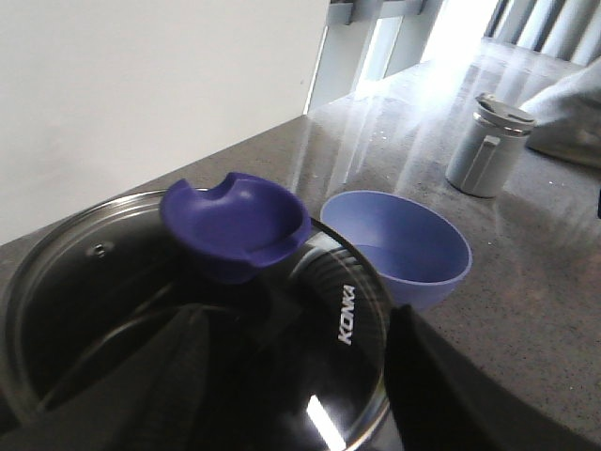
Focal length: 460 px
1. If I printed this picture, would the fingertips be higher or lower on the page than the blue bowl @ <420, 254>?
Lower
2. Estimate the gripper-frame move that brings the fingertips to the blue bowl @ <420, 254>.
Right: 13.6 centimeters, down: 15.5 centimeters and forward: 35.9 centimeters
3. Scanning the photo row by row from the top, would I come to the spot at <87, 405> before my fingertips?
No
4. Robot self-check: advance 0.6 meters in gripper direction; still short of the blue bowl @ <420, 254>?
No
